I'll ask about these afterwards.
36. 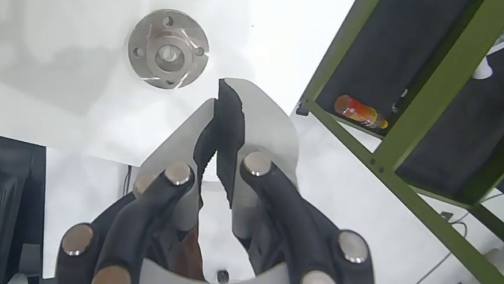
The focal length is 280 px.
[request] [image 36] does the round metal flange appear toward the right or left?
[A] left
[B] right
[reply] A
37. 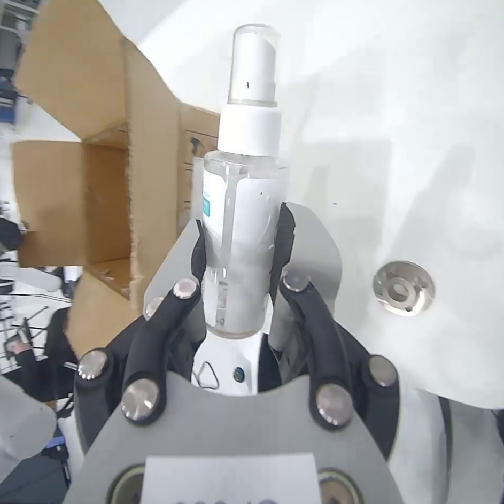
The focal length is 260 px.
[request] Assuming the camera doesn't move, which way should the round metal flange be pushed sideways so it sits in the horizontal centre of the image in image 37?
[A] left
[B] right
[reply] A
